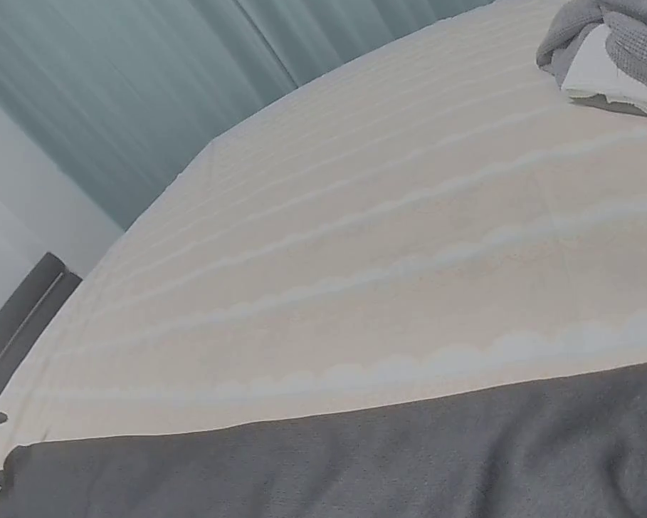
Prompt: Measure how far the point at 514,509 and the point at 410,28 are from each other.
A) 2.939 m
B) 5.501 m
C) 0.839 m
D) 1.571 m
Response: D

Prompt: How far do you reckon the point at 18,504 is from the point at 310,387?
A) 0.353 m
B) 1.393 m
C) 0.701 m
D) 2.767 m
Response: A

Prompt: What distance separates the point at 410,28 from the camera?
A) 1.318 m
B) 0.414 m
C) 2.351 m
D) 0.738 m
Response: A

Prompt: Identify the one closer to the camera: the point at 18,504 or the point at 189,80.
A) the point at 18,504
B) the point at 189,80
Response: A

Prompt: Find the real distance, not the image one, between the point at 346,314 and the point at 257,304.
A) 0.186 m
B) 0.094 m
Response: B

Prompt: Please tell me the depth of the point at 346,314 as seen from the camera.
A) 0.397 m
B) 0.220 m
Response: B

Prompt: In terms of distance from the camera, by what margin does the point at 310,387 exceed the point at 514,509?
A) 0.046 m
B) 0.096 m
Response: B

